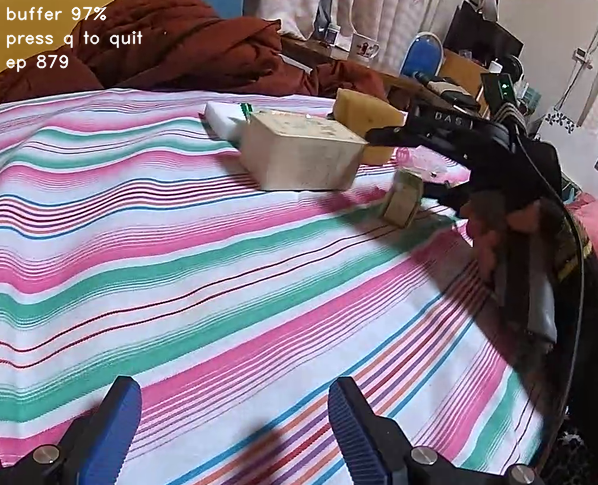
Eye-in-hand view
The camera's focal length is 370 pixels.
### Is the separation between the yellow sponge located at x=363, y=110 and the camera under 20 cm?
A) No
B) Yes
A

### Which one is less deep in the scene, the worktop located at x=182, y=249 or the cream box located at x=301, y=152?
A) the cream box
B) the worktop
B

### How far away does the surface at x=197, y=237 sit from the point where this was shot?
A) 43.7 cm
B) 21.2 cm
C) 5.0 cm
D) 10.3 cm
B

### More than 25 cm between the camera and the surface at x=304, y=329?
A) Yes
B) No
B

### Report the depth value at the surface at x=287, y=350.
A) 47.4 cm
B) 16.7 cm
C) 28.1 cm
B

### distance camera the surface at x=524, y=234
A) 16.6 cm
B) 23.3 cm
B

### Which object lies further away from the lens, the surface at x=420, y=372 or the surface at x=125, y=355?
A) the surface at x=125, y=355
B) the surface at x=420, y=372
B

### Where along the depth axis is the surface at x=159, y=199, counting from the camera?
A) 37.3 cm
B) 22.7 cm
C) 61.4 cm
B

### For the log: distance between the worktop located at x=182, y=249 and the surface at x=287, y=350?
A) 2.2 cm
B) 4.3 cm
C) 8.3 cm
C

